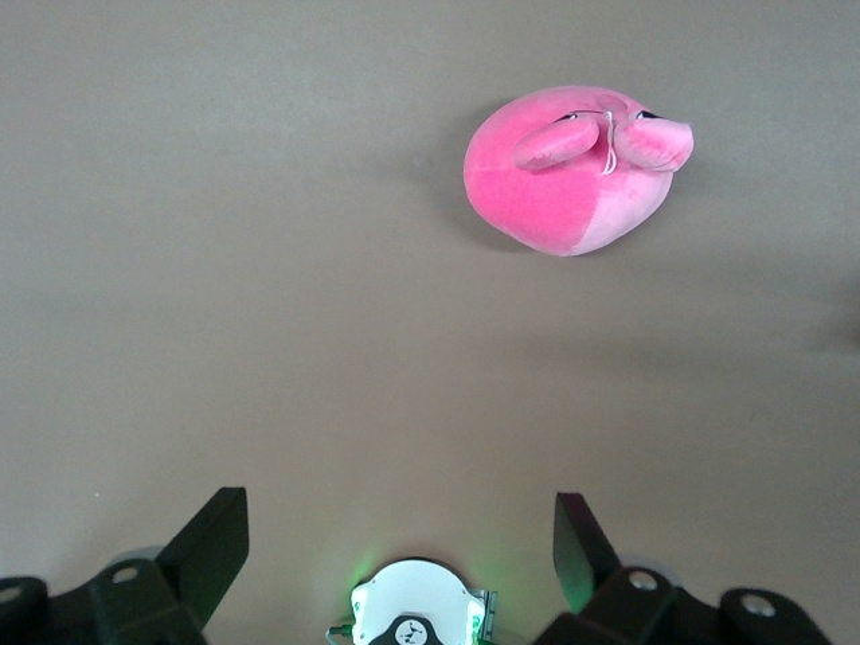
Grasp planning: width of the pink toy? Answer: Around 17.1 centimetres across.
